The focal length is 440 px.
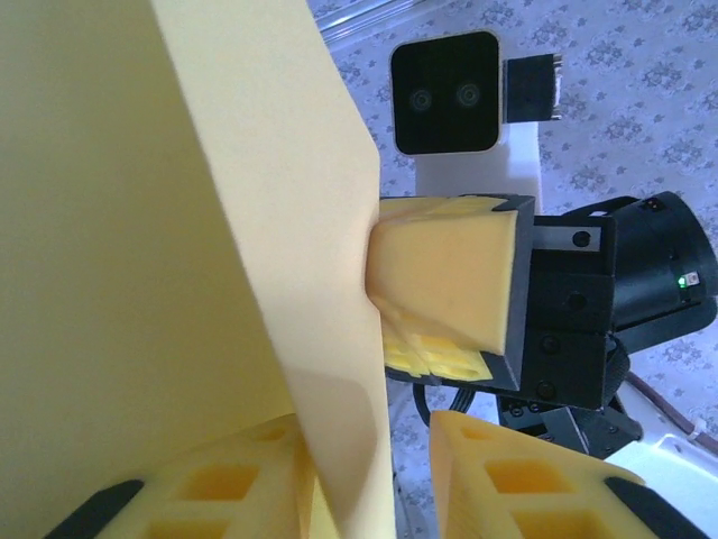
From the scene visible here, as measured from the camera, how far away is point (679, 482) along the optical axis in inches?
10.87

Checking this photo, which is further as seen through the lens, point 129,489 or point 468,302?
point 468,302

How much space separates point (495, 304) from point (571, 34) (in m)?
0.700

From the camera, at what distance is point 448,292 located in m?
0.096

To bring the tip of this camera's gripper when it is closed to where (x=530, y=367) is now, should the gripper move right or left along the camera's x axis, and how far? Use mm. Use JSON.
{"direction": "right", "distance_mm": 55}

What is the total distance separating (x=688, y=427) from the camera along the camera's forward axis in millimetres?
298

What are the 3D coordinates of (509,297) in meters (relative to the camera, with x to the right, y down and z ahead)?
(0.033, 0.006, 0.101)

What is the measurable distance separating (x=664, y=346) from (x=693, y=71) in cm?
36.3

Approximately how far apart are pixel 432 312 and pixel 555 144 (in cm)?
64.8

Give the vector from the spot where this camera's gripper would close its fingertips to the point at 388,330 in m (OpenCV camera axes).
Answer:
(0.005, -0.020, 0.016)

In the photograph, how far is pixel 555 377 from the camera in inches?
5.76

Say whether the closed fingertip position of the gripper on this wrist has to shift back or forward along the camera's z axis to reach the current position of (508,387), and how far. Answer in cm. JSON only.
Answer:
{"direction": "forward", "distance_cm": 2.8}

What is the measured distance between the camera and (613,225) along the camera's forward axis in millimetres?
153

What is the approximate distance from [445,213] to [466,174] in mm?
80

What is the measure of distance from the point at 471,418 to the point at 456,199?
67 millimetres

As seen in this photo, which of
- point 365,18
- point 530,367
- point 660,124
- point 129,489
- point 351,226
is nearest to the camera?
point 129,489

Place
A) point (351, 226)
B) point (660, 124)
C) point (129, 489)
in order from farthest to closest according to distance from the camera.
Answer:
point (660, 124)
point (351, 226)
point (129, 489)

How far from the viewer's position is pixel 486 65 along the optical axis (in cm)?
15.3

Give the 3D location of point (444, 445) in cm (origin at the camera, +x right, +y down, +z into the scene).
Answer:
(1.4, 3.0, 7.6)

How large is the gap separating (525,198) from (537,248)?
43 mm

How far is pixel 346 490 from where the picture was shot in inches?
3.25

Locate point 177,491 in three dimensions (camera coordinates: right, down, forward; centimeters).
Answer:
(-2.6, 3.1, 6.2)

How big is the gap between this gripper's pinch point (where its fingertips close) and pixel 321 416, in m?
0.023

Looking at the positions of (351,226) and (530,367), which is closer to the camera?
(351,226)

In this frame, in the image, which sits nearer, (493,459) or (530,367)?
(493,459)

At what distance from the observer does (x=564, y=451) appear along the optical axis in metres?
0.070

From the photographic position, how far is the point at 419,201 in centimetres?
12.9
